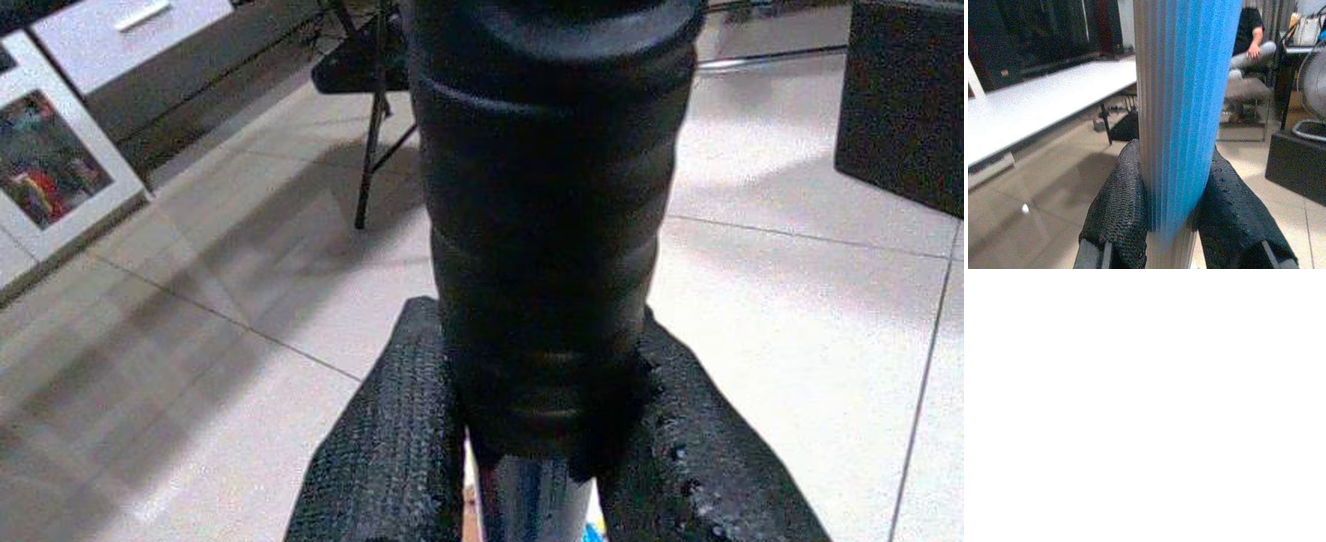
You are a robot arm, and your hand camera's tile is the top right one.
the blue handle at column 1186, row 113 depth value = 2.2 in
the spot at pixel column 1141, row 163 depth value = 2.8 in
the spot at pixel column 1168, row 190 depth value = 2.6 in
